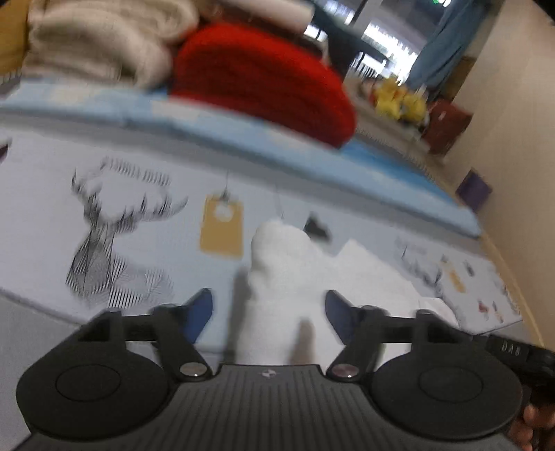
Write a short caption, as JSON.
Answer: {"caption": "A black gripper over a crumpled white cloth on a pale patterned sheet"}
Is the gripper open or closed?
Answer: The gripper is open, with its two fingers apart.
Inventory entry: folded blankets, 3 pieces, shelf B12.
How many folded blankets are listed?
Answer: The entry lists 3 pieces.
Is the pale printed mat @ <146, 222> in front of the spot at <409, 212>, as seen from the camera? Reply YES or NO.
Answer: YES
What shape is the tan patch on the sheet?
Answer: The tan patch is roughly rectangular.
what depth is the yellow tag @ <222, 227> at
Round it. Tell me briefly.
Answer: It's about 35 cm away.
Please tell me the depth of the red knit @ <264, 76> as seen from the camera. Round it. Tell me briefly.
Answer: Depth: 58 cm.
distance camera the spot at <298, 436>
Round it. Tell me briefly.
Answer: Looks like 4 cm.
